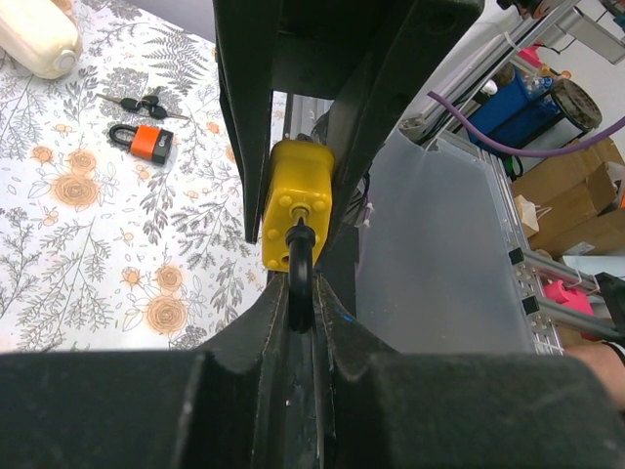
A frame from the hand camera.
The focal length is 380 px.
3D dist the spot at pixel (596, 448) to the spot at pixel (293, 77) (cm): 17.6
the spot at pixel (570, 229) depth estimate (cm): 185.5
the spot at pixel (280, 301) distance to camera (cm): 11.3
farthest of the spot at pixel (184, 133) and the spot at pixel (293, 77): spot at pixel (184, 133)
